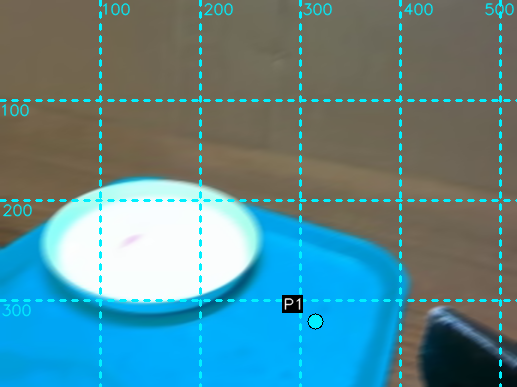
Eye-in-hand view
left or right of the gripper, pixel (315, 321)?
right

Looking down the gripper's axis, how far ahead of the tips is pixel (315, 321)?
7.7 in

